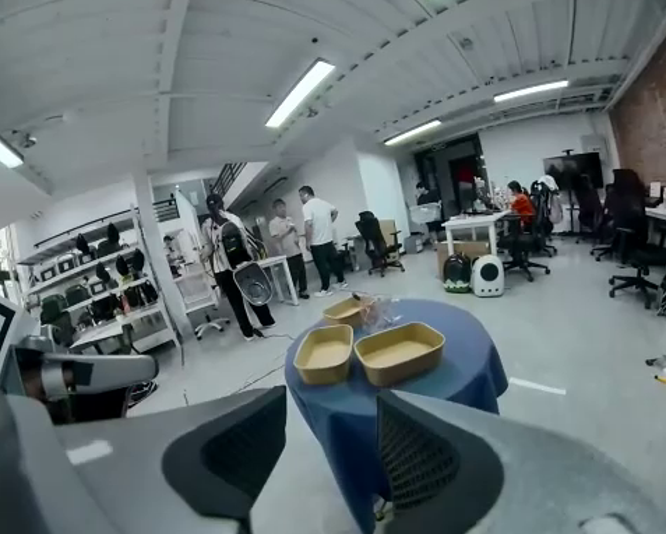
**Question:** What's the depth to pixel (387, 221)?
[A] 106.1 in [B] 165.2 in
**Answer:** B

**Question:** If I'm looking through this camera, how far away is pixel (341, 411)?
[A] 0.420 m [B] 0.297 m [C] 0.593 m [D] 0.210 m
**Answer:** B

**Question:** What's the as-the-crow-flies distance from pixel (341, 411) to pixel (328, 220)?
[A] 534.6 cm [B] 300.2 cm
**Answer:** B

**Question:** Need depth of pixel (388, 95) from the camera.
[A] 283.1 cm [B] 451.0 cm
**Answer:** A

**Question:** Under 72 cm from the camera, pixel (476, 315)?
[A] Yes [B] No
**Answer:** B

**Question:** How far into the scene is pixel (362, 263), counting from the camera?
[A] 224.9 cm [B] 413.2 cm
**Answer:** B

